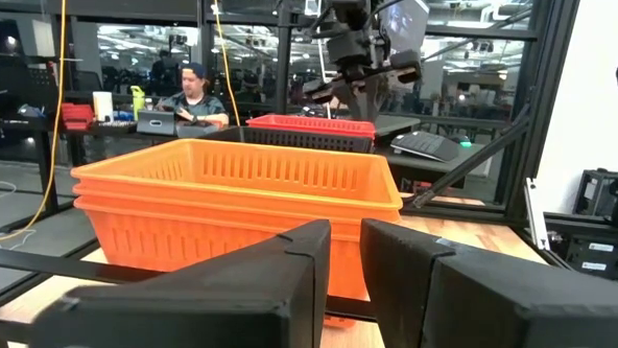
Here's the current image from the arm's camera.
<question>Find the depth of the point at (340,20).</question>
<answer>The point at (340,20) sits about 0.52m away.</answer>
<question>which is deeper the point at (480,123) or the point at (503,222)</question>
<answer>Farther: the point at (480,123)</answer>
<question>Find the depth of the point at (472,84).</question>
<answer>The point at (472,84) sits about 2.61m away.</answer>
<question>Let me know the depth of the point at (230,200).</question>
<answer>0.15m, roughly.</answer>
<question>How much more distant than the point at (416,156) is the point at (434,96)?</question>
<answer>About 1.24m.</answer>
